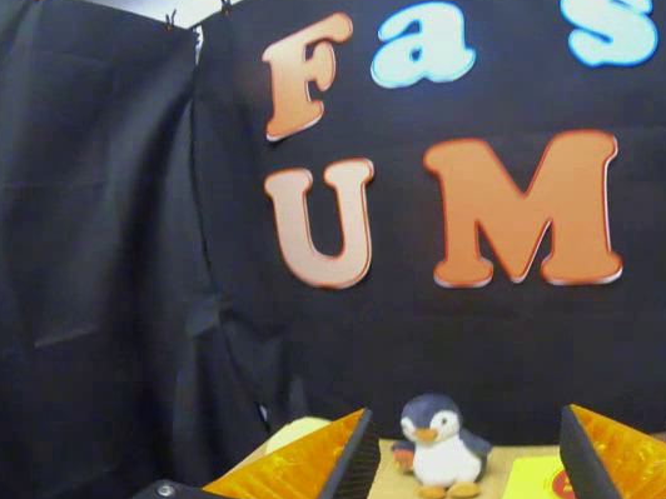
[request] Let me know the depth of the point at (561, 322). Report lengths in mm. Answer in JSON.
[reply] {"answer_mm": 708}
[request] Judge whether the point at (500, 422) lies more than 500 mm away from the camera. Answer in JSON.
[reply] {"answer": true}
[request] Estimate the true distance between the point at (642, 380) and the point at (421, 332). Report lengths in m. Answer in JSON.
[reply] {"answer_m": 0.507}
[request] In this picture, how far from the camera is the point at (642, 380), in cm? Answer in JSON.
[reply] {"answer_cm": 60.8}
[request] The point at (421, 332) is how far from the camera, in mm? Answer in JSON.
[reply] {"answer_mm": 903}
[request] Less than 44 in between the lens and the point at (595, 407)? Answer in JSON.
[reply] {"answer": true}
